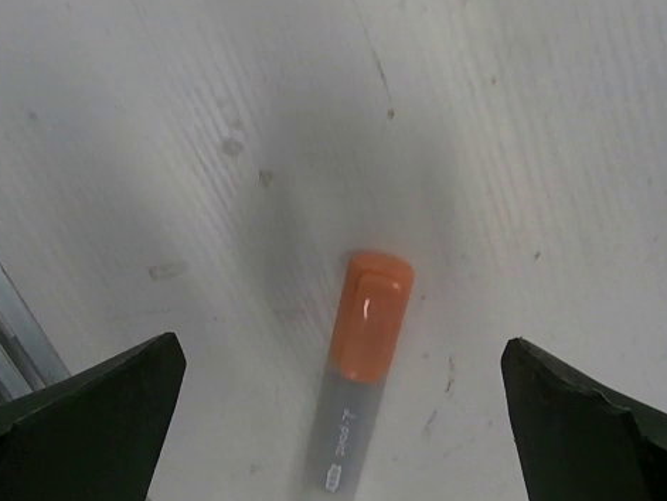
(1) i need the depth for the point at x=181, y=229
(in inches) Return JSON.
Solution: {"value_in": 8.1}
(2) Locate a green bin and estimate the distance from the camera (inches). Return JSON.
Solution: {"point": null, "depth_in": null}
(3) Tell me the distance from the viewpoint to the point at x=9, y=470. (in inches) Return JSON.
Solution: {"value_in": 3.1}
